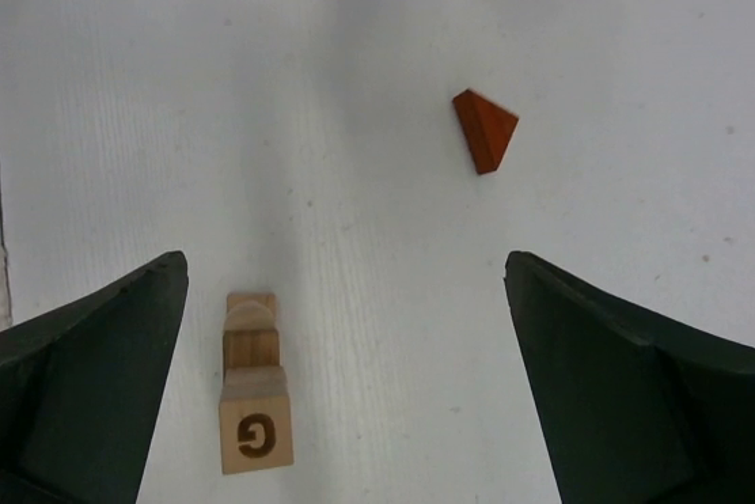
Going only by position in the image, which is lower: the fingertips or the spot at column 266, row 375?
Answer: In the image, the spot at column 266, row 375 appears lower than the fingertips.
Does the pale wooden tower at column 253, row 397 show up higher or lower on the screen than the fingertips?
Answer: In the frame, the pale wooden tower at column 253, row 397 appears lower than the fingertips.
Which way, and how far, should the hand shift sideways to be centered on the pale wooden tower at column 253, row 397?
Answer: With respect to the gripper tips, the lateral displacement of the pale wooden tower at column 253, row 397 is 42 mm to the left.
